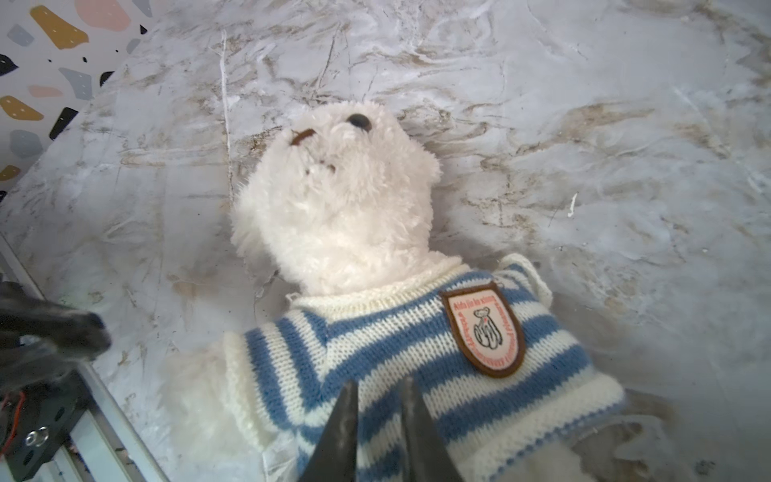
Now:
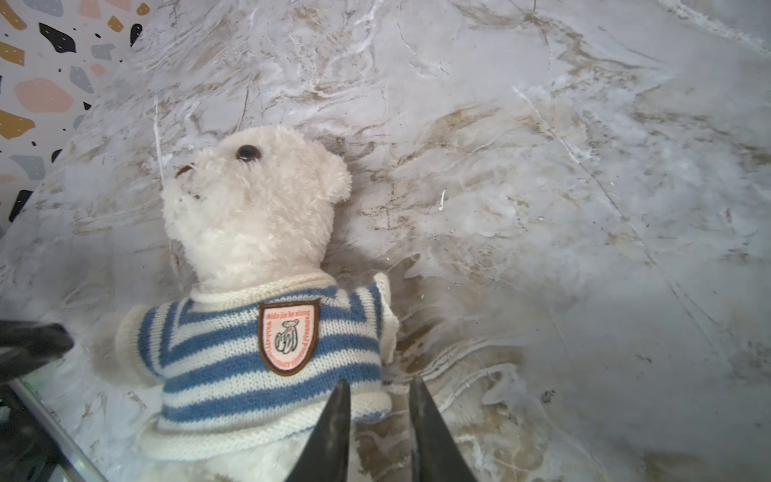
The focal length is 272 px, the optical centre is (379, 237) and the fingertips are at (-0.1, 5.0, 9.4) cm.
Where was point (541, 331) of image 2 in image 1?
[700, 387]
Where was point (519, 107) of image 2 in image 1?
[681, 113]
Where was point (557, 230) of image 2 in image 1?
[727, 268]
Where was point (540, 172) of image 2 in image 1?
[706, 195]
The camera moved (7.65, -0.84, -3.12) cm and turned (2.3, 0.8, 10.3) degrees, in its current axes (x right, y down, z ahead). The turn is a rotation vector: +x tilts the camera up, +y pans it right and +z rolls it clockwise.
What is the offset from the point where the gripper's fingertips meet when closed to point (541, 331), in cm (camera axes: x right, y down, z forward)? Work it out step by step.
In image 1: (700, 387)
Lens distortion: small
Without the rotation = (700, 387) rotated by (-2.3, -0.8, -10.3) degrees = (719, 339)
Parallax in x = 719 − 541 = 178 px
Pixels from centre = 719 − 379 = 340 px
Depth = (focal length × move right − pixels from centre × move ahead) ÷ parallax = (272 × 7.65 − 340 × (-3.12)) ÷ 178 = (2080.8 − (-1060.8)) ÷ 178 = 3141.6 ÷ 178 = 17.6 cm
Right of the camera ≈ 10.5 cm
Down from the camera ≈ 5.7 cm
Offset = (right, down, depth) − fingertips = (10.5, 5.7, 17.6) − (-0.1, 5.0, 9.4) = (10.6, 0.7, 8.2) cm
Between the fingers? no
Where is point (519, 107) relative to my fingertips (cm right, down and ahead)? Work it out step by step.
In image 1: (681, 113)
Lens distortion: small
Without the rotation = (681, 113) rotated by (-2.3, -0.8, -10.3) degrees = (642, 78)
Parallax in x = 642 − 519 = 123 px
Pixels from centre = 642 − 379 = 263 px
Depth = (focal length × move right − pixels from centre × move ahead) ÷ parallax = (272 × 7.65 − 263 × (-3.12)) ÷ 123 = (2080.8 − (-820.56)) ÷ 123 = 2901.36 ÷ 123 = 23.6 cm
Right of the camera ≈ 12.2 cm
Down from the camera ≈ -10.6 cm
Offset = (right, down, depth) − fingertips = (12.2, -10.6, 23.6) − (-0.1, 5.0, 9.4) = (12.3, -15.6, 14.2) cm
Between the fingers? no
